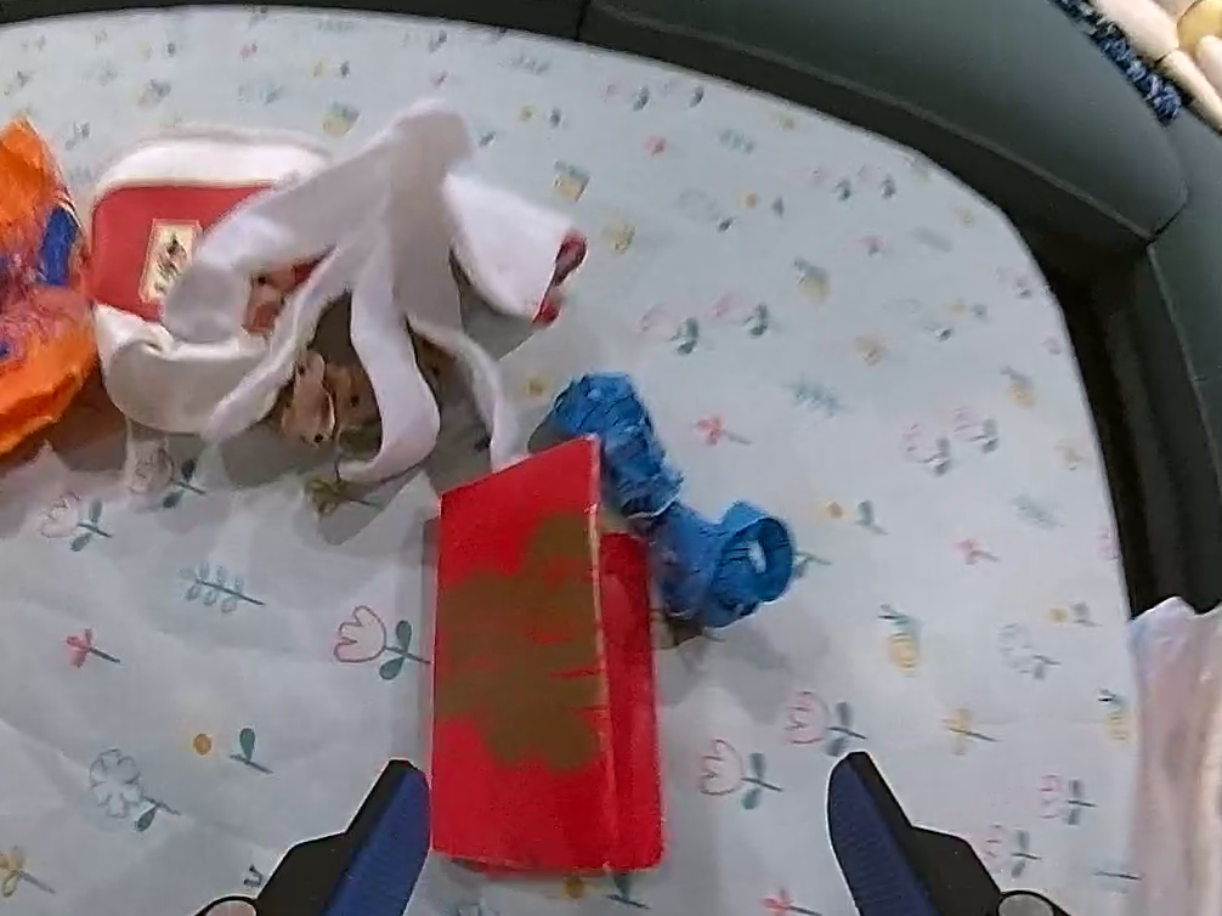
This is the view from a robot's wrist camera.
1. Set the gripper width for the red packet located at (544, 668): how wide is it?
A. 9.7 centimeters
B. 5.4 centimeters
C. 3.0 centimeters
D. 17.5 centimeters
B
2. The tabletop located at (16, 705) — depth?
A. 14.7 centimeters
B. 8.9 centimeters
A
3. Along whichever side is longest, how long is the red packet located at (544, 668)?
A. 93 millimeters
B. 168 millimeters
A
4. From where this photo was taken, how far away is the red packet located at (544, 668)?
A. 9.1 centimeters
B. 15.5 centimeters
B
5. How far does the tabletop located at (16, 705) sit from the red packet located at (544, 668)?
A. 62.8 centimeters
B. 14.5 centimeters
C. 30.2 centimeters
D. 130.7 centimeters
B
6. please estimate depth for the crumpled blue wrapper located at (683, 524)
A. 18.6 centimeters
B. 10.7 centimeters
A
